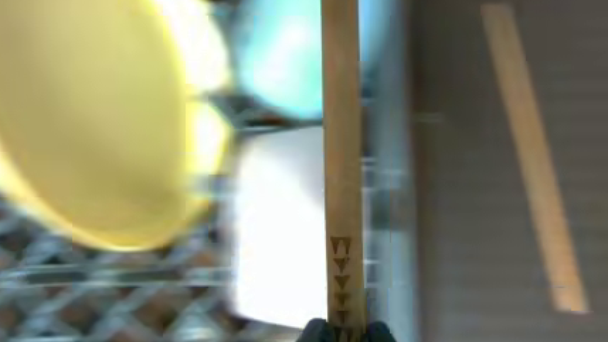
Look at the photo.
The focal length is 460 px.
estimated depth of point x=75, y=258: 350 mm
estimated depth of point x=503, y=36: 353 mm
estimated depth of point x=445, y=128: 343 mm
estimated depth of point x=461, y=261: 323 mm
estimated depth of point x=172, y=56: 324 mm
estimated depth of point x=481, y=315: 314 mm
